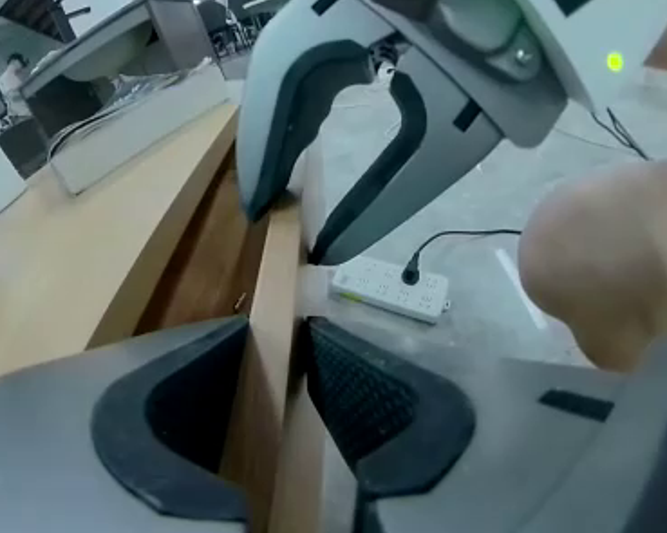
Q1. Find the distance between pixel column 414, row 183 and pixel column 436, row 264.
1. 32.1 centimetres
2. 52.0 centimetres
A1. 2

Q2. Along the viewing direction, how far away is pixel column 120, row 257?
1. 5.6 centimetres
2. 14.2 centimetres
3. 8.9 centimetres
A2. 3

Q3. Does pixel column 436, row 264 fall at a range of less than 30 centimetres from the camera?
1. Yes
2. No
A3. 2

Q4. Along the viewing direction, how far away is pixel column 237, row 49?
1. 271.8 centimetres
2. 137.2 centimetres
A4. 1

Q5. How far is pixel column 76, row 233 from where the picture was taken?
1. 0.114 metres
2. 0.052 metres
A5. 1

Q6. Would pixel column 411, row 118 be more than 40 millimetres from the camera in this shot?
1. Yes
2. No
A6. 1

